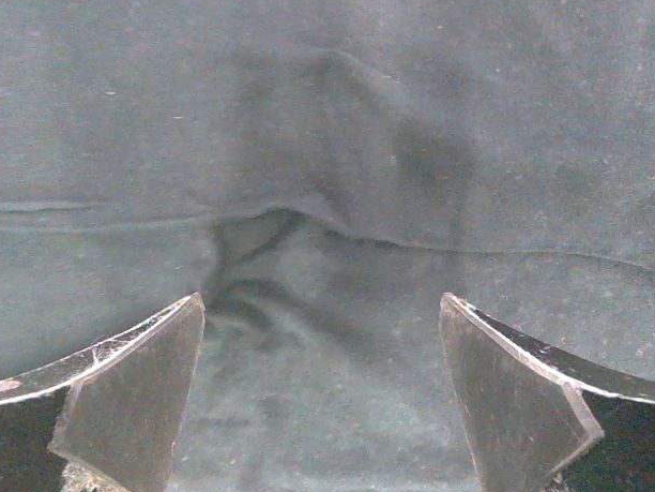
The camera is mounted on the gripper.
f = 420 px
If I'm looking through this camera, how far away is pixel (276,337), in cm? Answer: About 17.2 centimeters
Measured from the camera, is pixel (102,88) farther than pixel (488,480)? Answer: Yes
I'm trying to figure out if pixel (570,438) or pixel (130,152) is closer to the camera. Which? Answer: Pixel (570,438)
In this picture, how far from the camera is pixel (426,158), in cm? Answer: About 15.8 centimeters
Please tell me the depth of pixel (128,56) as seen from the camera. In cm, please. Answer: About 14.7 centimeters
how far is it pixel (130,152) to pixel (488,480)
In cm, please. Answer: About 15.7 centimeters
